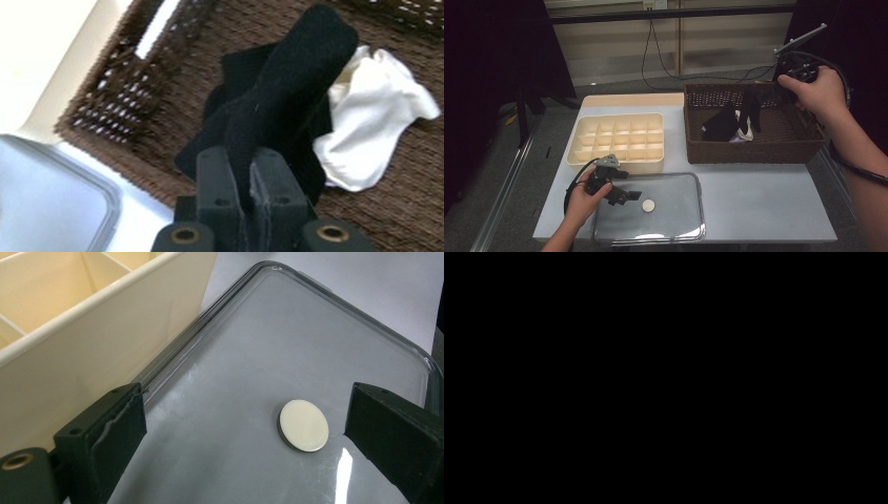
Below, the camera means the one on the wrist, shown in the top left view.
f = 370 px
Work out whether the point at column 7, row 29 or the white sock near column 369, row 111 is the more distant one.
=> the point at column 7, row 29
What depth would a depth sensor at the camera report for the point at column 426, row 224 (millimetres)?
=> 318 mm
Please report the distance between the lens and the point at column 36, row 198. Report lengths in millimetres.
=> 392 mm
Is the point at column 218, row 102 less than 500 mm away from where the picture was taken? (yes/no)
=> yes
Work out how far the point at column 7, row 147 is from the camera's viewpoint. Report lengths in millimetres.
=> 418 mm
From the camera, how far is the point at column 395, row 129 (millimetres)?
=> 333 mm
